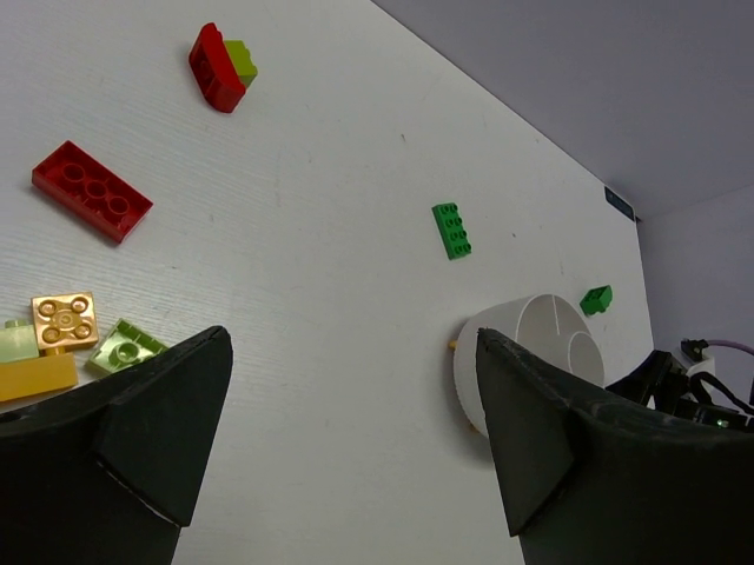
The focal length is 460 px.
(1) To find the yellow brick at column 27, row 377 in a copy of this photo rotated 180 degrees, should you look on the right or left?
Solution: right
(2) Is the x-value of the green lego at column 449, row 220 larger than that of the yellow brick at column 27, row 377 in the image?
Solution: yes
